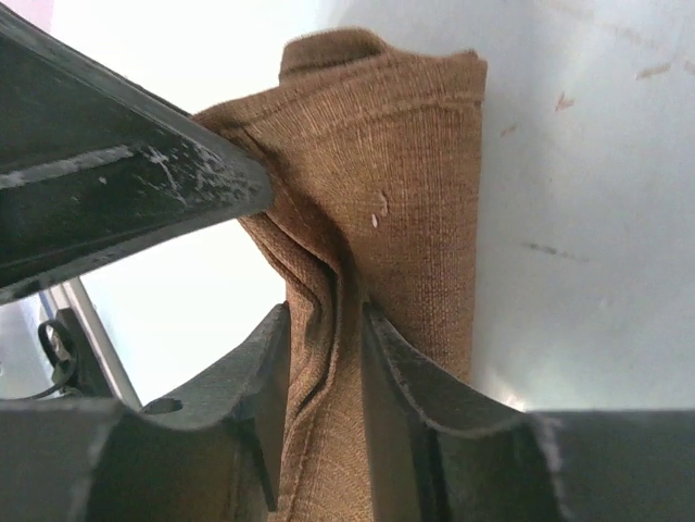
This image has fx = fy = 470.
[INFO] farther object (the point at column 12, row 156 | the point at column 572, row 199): the point at column 572, row 199
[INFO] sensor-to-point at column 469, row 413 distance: 7.0 cm
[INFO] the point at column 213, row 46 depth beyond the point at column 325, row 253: 7.3 cm
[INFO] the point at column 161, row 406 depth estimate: 7.2 cm
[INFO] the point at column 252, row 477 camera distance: 7.1 cm
